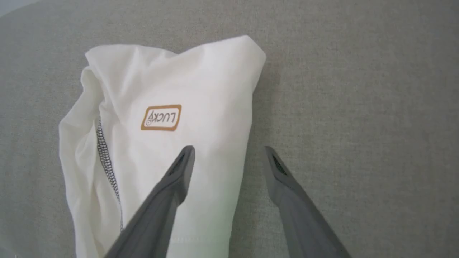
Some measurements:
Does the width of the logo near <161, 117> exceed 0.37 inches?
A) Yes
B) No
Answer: A
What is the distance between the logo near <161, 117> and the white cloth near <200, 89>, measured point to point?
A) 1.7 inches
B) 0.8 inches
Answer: A
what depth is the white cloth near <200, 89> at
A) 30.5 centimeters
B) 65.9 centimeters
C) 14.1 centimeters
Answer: C
